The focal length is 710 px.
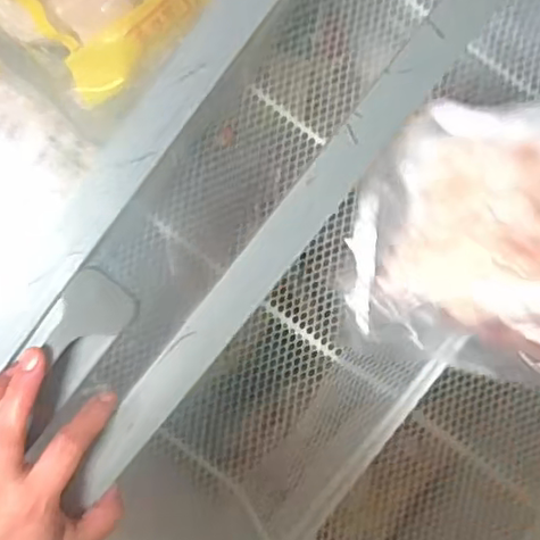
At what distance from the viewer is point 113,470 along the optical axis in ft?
1.45

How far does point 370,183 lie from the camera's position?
504 millimetres

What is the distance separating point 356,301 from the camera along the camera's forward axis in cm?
51.3

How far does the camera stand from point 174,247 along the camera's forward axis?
2.376ft

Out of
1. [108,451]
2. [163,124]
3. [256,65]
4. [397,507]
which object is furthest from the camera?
[397,507]

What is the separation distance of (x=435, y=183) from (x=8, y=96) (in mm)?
347

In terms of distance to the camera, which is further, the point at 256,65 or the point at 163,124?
the point at 256,65

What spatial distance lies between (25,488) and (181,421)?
350 millimetres

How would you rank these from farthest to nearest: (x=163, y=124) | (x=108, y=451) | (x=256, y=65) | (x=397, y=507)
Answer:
(x=397, y=507), (x=256, y=65), (x=108, y=451), (x=163, y=124)

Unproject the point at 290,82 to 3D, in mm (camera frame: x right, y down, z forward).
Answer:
(18, -193, 743)

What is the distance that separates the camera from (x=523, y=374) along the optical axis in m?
0.48

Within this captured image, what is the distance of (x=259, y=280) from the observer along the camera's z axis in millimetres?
427

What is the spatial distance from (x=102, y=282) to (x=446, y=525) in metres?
0.68

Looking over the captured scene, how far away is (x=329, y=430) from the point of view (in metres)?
0.74

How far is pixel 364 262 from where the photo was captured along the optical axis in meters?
0.51

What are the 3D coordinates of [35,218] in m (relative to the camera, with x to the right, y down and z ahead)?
(-0.200, -0.044, 0.582)

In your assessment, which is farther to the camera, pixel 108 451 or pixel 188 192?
pixel 188 192

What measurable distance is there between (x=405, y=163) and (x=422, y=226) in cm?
4.5

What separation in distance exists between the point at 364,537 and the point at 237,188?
0.51m

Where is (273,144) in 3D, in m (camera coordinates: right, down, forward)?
(0.001, -0.131, 0.751)

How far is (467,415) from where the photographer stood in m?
0.78

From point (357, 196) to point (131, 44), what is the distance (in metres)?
0.23
